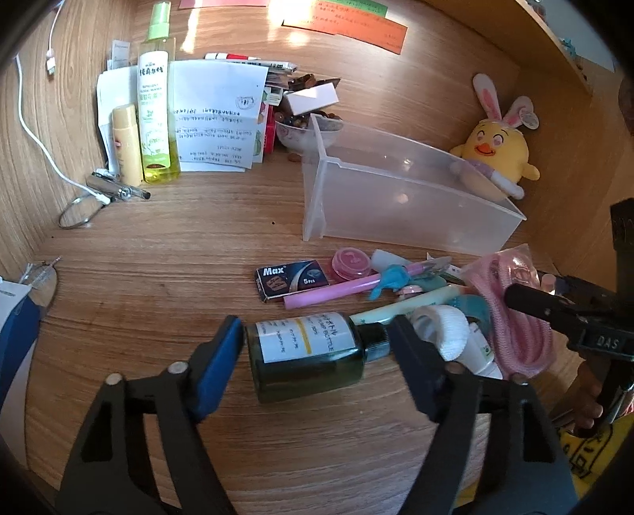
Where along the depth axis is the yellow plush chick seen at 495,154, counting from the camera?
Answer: Somewhere near 13.4in.
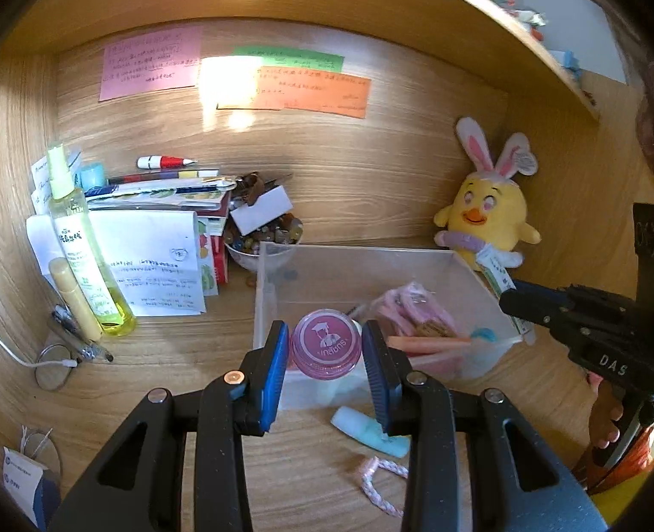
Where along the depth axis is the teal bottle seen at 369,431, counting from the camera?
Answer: Somewhere near 7.3in.
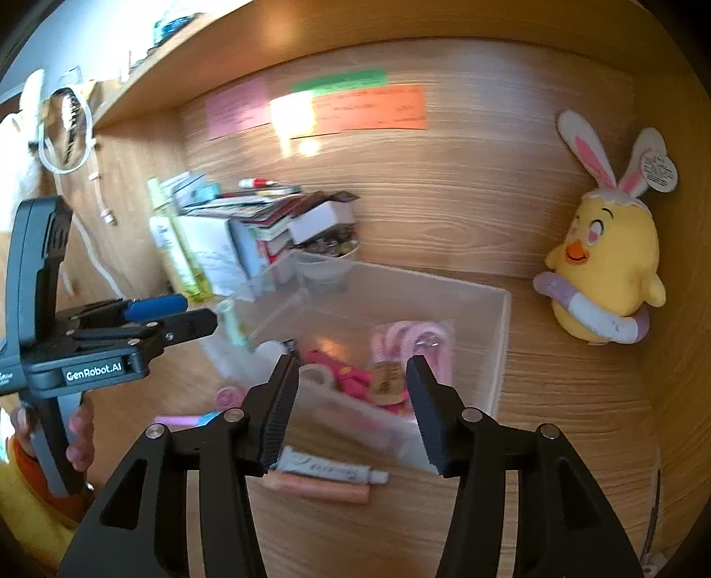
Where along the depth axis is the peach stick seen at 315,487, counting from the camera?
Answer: Somewhere near 6.4in.
